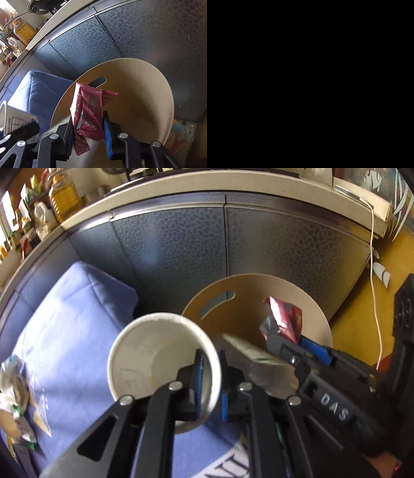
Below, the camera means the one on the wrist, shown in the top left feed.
Q: Estimate the distance between the camera and the cup near (17, 120). In cm, please. Leave out the unit.
A: 10.1
Q: Are the camera and the crumpled red wrapper near (88, 107) separated by more than 30 cm?
A: no
Q: Would point (88, 106) be farther from the viewpoint than point (45, 138)?
A: yes
Q: Say which is nearer to the lens: point (76, 125) or the tan round bin near (142, 66).
A: point (76, 125)
Q: In this picture, how far from the camera is point (55, 19)? In cm, please. Leave out the unit.
A: 33.0
Q: Report the point-to-point distance between the crumpled red wrapper near (88, 107) and the tan round bin near (142, 66). In cm, please. Leave out the unit.
A: 12.1
